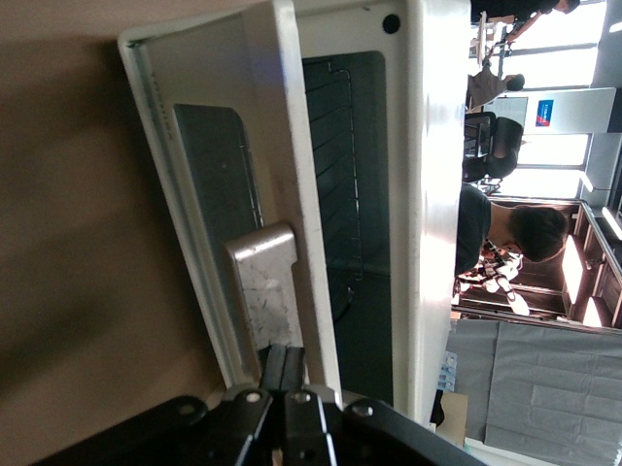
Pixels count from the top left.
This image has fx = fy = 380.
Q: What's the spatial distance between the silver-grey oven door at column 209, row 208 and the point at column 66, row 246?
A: roughly 0.093 meters
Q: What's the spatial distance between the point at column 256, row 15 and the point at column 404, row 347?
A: roughly 0.199 meters
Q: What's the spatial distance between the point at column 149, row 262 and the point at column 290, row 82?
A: roughly 0.210 meters
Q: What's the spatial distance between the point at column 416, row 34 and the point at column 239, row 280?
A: roughly 0.125 meters
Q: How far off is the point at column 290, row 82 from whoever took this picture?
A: roughly 0.142 meters
